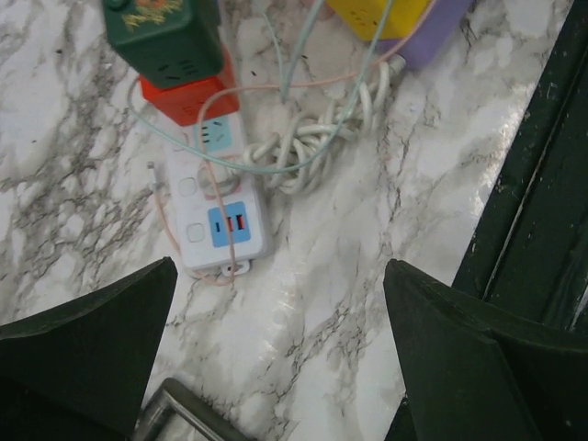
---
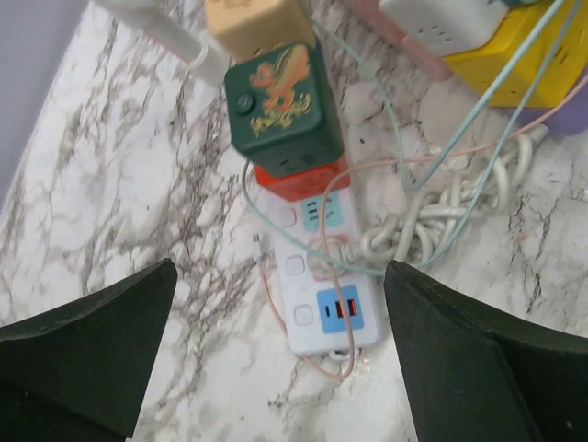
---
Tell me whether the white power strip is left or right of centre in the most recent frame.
Right.

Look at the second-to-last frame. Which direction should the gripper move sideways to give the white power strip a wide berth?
Right.

